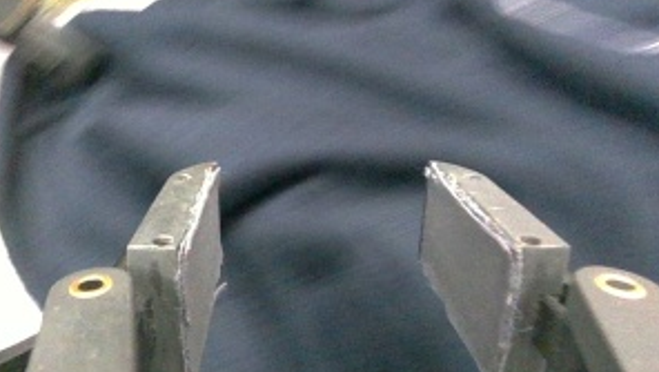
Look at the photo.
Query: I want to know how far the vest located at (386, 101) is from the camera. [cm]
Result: 25.6 cm
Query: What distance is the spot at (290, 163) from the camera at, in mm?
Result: 225 mm
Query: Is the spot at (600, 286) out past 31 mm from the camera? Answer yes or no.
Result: Yes
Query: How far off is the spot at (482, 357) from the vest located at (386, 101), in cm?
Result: 18.6 cm
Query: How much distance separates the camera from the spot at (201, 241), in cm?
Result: 8.2 cm
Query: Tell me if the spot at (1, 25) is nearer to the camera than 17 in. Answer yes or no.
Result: Yes
